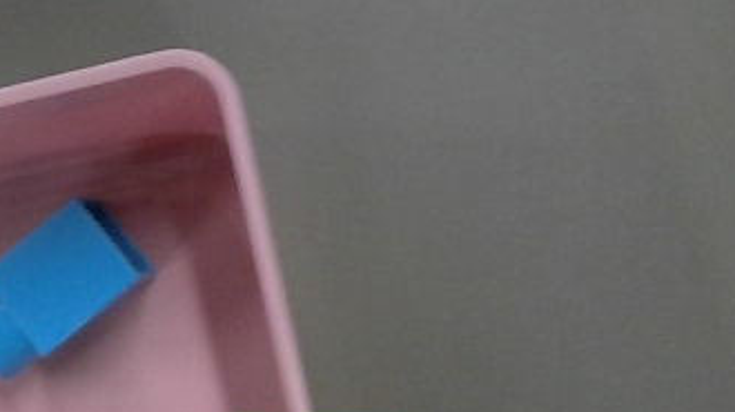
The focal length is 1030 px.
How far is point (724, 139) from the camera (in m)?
0.320
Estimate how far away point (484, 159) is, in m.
0.328
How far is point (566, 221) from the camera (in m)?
0.323
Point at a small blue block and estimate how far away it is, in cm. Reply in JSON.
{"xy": [79, 261], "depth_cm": 30.4}
